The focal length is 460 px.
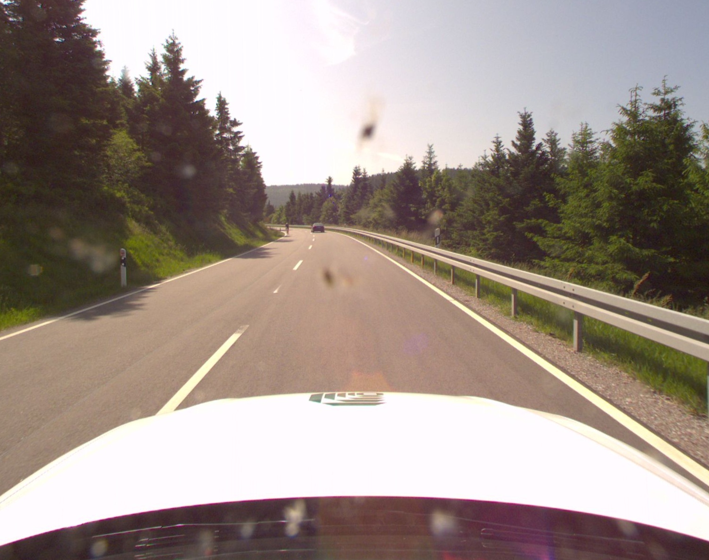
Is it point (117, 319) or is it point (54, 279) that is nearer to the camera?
point (117, 319)

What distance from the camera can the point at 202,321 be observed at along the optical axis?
735 cm

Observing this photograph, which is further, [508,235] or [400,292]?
[508,235]

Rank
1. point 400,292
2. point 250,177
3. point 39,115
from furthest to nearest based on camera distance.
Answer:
point 250,177
point 39,115
point 400,292

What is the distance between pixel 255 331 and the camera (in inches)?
262

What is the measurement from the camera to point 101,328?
7122mm

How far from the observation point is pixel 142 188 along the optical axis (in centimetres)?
2747

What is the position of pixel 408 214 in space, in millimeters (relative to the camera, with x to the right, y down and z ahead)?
(5898, -7289, 50717)

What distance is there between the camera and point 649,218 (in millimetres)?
14047

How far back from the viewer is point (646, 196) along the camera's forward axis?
14498 mm

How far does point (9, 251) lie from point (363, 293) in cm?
934

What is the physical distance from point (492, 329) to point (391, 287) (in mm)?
4390

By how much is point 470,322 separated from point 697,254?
467 inches

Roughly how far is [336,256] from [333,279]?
335 inches

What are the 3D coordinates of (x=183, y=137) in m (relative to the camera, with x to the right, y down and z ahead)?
(-11.39, -9.31, 28.92)

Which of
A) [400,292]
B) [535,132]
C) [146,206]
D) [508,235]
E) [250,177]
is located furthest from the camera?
[250,177]

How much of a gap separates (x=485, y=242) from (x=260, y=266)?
16.4 meters

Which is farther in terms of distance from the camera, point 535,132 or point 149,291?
point 535,132

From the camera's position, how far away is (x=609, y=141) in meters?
15.4

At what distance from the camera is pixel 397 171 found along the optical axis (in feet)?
165

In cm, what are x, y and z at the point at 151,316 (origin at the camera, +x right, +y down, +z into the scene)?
(-349, 60, 784)

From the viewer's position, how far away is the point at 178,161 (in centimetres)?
2988

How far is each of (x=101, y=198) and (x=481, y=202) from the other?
25.8m
